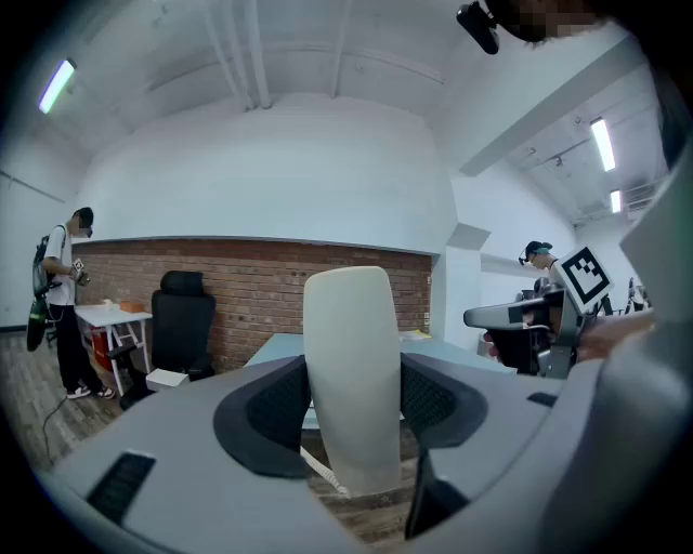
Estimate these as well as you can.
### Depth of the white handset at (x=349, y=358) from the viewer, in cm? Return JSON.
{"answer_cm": 9.4}

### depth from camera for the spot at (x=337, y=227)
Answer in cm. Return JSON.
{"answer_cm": 109.2}

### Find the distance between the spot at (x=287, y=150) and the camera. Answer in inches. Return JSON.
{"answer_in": 42.2}

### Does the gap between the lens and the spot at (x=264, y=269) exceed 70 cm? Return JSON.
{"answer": true}

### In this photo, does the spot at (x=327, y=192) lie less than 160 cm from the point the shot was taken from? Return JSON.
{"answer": true}

